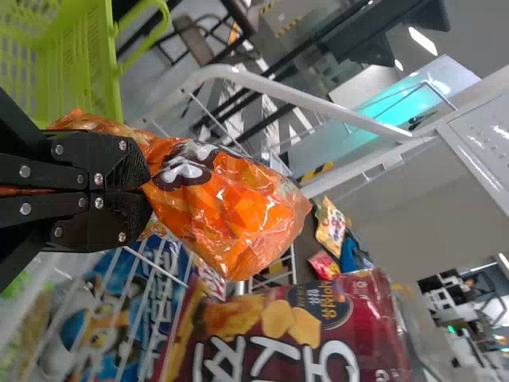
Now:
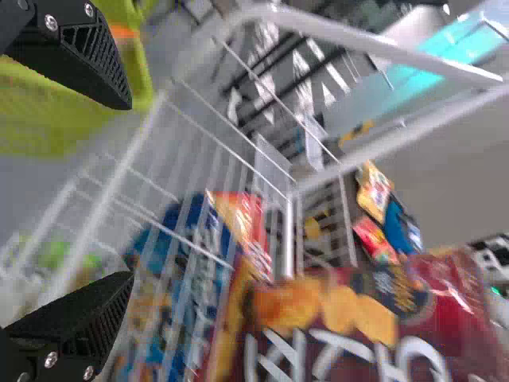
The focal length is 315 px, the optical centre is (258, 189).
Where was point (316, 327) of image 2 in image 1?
[255, 334]
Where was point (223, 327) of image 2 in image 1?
[176, 339]
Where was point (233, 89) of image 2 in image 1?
[203, 126]
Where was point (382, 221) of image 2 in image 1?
[338, 256]
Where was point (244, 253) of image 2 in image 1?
[199, 274]
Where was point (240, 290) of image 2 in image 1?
[193, 306]
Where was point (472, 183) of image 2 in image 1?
[420, 222]
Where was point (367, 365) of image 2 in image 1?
[295, 364]
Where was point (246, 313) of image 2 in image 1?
[197, 325]
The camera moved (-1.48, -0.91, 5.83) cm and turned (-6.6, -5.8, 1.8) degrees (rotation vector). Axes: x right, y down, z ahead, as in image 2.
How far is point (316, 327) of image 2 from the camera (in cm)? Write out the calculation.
Match in image 1: (255, 334)
Lens distortion: small
Corrected for the turn = (255, 334) rotated by (6.6, 5.8, -1.8) degrees = (290, 292)
Parallax in y = 292 - 327 = -35 px
Pixels from centre = 292 - 189 = 103 px
Depth = (focal length * move down - pixels from centre * move ahead) / parallax = (315 * (-0.91) - 103 * 5.83) / (-35) = (-286.65 - 600.49) / (-35) = -887.14 / (-35) = 25.3 cm
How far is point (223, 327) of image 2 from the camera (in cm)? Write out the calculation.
Match in image 1: (176, 339)
Lens distortion: small
Corrected for the turn = (176, 339) rotated by (6.6, 5.8, -1.8) degrees = (216, 296)
Parallax in y = 296 - 327 = -31 px
Pixels from centre = 296 - 189 = 107 px
Depth = (focal length * move down - pixels from centre * move ahead) / parallax = (315 * (-0.91) - 107 * 5.83) / (-31) = (-286.65 - 623.81) / (-31) = -910.46 / (-31) = 29.4 cm
